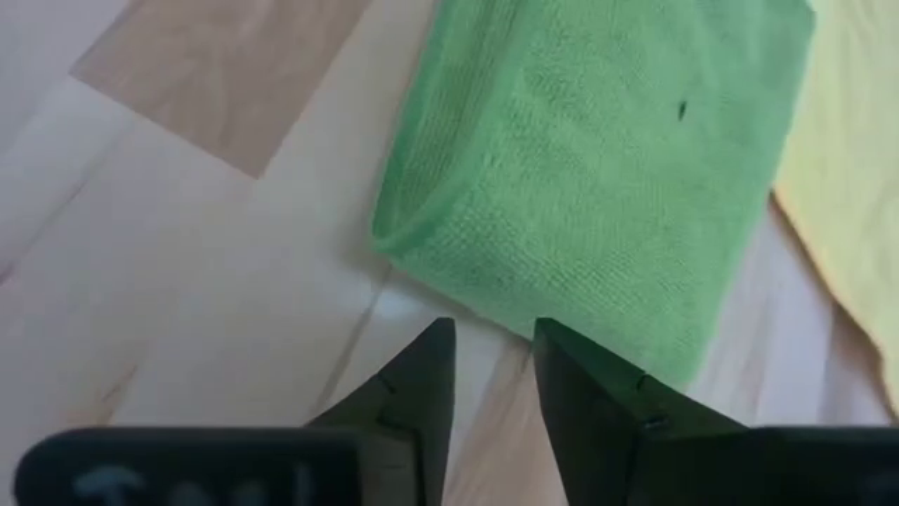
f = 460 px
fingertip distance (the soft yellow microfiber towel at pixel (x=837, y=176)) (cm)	24.6
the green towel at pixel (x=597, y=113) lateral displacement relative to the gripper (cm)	3.4 to the right
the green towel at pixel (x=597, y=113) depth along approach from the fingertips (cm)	4.8
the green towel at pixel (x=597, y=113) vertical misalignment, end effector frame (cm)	4.8 up
